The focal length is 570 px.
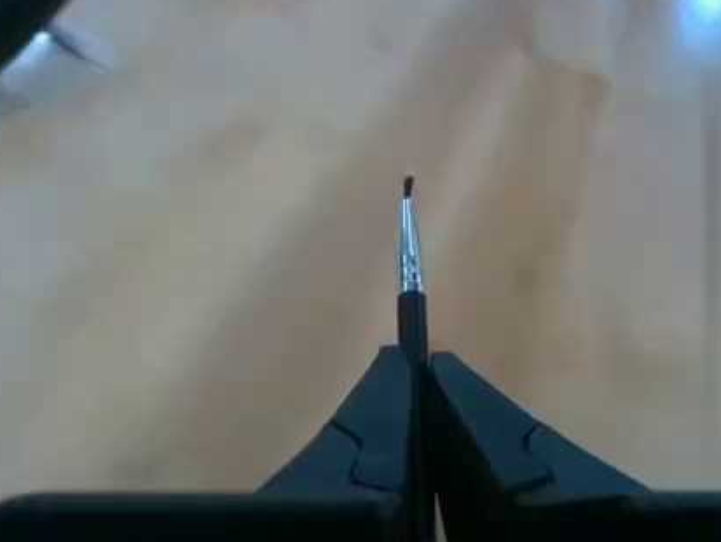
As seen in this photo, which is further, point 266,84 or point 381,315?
point 266,84

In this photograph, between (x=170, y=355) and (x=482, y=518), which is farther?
(x=170, y=355)

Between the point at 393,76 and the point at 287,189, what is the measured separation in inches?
3.10

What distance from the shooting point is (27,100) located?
199mm

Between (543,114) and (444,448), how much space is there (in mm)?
167

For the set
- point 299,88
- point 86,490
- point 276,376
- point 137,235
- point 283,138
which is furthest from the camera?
point 299,88

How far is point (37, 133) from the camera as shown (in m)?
0.188

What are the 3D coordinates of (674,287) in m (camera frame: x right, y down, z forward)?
(0.092, 0.005, 0.163)

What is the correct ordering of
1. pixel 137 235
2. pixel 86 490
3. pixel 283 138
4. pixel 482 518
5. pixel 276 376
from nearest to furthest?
pixel 482 518
pixel 86 490
pixel 276 376
pixel 137 235
pixel 283 138

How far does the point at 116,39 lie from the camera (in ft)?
0.752

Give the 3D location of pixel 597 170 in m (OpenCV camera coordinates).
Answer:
(0.082, -0.035, 0.195)

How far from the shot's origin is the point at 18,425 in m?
0.124

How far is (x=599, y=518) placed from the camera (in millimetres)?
41

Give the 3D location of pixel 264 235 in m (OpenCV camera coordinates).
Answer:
(-0.028, -0.010, 0.165)

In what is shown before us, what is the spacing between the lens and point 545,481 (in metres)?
0.060

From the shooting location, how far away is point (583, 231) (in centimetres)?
17.5

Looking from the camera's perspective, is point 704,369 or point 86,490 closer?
point 86,490

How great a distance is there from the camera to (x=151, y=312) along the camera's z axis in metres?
0.146

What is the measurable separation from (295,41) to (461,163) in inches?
3.77

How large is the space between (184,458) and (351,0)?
8.71 inches

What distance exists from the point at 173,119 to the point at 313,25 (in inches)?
3.36

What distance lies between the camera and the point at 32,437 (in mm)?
122

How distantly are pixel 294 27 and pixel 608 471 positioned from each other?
9.02 inches
